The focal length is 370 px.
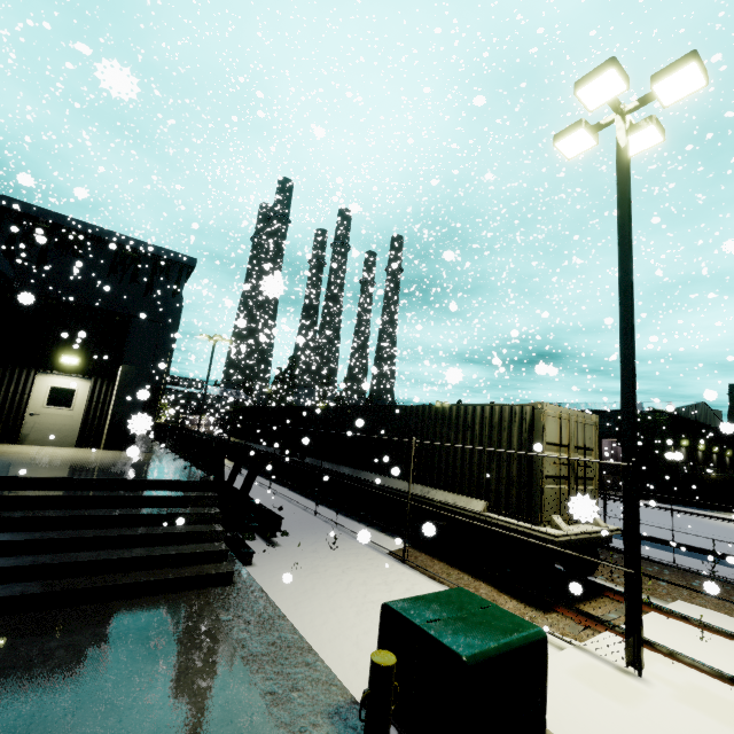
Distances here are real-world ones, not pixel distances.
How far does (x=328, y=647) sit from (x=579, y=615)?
492 centimetres

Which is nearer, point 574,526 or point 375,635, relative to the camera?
point 375,635

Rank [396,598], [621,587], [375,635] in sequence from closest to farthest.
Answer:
[375,635]
[396,598]
[621,587]

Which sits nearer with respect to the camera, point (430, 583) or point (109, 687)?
point (109, 687)

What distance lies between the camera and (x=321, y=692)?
4.36 metres

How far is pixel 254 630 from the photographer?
18.0ft

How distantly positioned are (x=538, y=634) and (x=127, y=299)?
32355mm

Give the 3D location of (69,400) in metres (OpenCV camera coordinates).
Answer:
(-10.47, 1.19, 12.91)

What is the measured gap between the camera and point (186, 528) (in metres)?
7.69

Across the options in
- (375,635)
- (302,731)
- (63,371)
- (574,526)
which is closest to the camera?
(302,731)

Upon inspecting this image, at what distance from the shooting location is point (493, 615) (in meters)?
4.34

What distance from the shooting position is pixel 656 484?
3158 cm

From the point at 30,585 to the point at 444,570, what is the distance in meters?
7.96

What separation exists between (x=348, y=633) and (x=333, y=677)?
47.7 inches

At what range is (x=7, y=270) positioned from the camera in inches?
855

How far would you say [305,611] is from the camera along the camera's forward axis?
6.38 metres

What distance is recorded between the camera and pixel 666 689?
5.03 metres

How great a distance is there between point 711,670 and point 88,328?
1817 cm

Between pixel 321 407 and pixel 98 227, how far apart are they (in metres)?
23.0

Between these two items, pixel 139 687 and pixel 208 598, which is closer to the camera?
pixel 139 687

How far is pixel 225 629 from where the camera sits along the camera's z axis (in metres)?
5.43

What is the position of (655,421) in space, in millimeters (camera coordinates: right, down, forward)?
(25592, 4833, 32562)

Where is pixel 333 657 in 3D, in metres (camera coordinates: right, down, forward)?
(-0.48, 4.09, 5.16)
